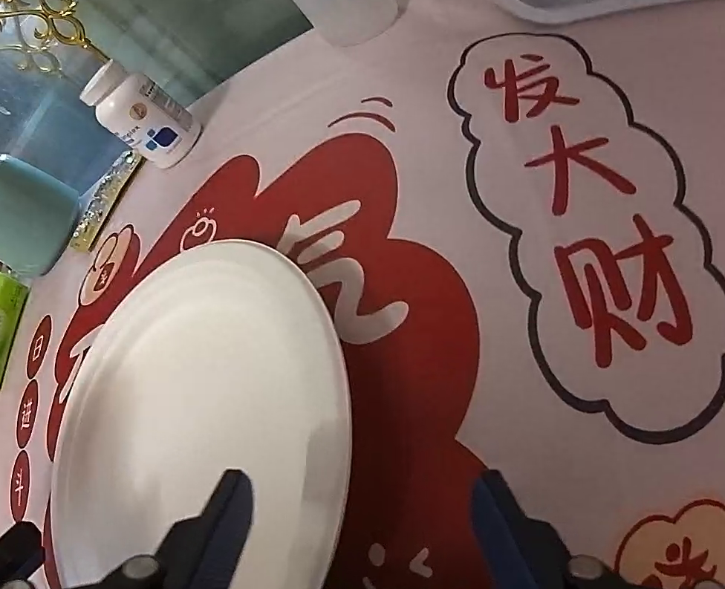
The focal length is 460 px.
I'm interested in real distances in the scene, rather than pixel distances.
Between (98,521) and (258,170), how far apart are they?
235 mm

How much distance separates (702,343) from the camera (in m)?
0.11

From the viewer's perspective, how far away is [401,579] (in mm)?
127

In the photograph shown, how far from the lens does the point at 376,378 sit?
16.6 centimetres

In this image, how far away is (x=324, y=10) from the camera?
27.1cm

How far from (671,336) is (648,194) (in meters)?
0.06

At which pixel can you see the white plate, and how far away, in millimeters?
(197, 413), 203 millimeters

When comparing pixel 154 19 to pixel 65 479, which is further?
pixel 154 19

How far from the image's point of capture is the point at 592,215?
0.501 ft

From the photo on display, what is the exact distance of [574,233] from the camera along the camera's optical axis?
15.3 cm

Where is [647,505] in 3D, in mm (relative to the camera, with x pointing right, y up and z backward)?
(84, -58, -103)

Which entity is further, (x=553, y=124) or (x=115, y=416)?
(x=115, y=416)

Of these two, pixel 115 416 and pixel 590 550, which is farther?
pixel 115 416

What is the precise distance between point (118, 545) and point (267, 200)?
0.695ft

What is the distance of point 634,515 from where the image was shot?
10.3 centimetres

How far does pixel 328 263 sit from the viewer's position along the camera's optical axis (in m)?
0.20

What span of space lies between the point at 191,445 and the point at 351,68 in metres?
0.25

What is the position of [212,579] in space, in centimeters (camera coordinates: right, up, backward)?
(-2.9, -5.4, -7.2)
